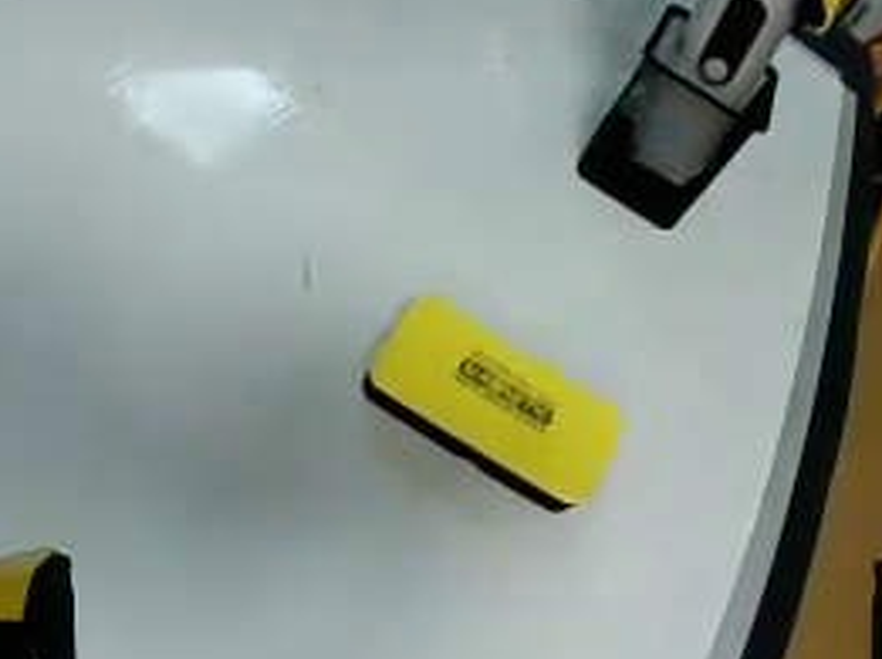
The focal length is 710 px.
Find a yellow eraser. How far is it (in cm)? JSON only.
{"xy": [481, 397], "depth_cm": 29.5}
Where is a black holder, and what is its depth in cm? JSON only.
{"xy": [609, 160], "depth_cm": 42.7}
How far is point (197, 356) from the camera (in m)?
0.291
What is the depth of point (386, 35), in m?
0.450
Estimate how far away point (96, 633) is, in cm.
21.2
